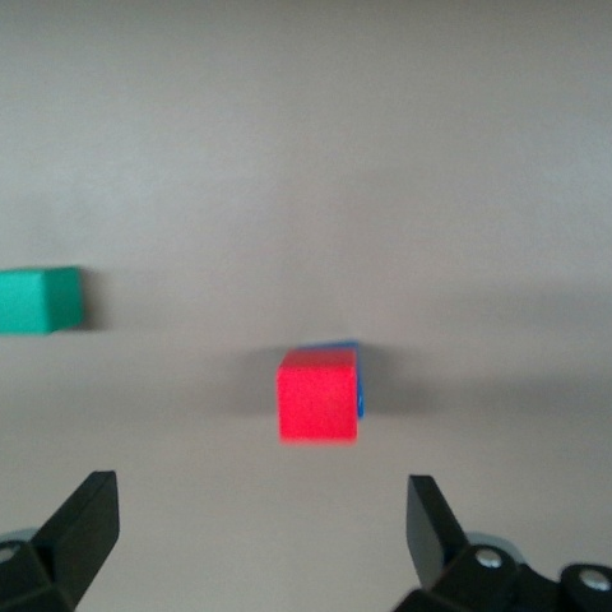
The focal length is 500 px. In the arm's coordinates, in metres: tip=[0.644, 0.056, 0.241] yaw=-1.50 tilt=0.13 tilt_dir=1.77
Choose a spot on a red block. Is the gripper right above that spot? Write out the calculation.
Red block: pixel (315, 379)
Going straight down, the gripper lands at: (314, 366)
Gap right in the image ≈ 0.002 m
Gap up in the image ≈ -0.006 m
Image right, in the arm's axes = (cos(yaw), sin(yaw)) = (cos(-1.50), sin(-1.50)) = (0.071, -0.997)
Image up, in the arm's axes = (-sin(yaw), cos(yaw)) = (0.997, 0.071)
Move = gap right * image right + gap up * image up = 0.002 * (0.071, -0.997) + (-0.006) * (0.997, 0.071) = (-0.006, -0.002) m
Target = tip + move = (0.644, 0.056) + (-0.006, -0.002) = (0.638, 0.054) m
Length of the move = sqrt((-0.006)^2 + (-0.002)^2) = 0.006 m
Lined up (within 0.02 m)? 0.006 < 0.02, so yes
